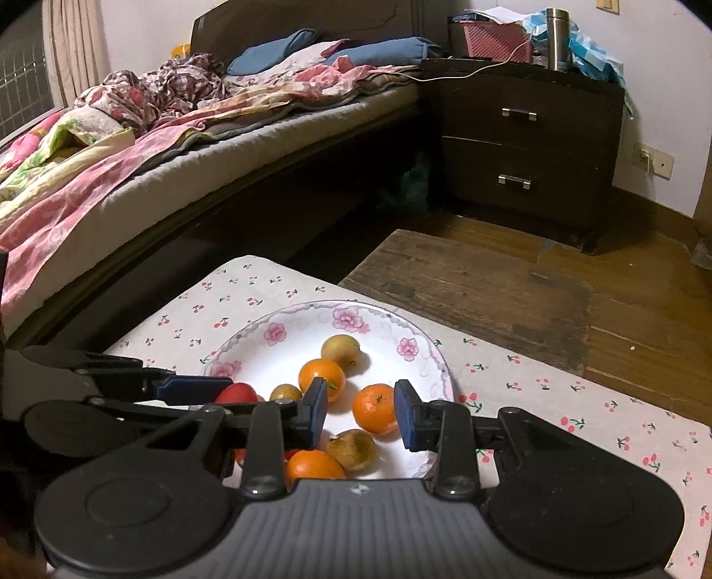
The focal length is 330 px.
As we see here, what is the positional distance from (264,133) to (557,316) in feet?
1.51

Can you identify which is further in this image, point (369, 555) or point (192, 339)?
point (192, 339)

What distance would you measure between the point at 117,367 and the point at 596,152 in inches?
38.10

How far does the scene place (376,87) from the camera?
0.64m

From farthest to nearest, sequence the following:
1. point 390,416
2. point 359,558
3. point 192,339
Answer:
point 192,339
point 390,416
point 359,558

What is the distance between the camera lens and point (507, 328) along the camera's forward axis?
0.30 metres

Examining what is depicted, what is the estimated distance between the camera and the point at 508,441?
0.07 m

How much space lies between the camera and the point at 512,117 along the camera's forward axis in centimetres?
68.5

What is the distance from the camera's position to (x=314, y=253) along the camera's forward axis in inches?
25.52

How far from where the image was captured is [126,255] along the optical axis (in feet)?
1.07

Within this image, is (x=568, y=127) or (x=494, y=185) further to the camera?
(x=494, y=185)

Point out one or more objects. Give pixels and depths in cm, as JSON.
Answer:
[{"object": "floral white plate", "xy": [285, 330], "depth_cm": 27.8}]

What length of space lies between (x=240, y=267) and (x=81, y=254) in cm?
20.6

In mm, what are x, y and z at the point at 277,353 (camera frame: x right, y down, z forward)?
(-68, 36, 271)

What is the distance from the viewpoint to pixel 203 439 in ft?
0.23

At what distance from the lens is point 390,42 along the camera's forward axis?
765mm

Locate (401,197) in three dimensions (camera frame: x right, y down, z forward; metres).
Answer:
(0.121, -0.321, 0.901)

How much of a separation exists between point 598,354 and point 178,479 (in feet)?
2.41
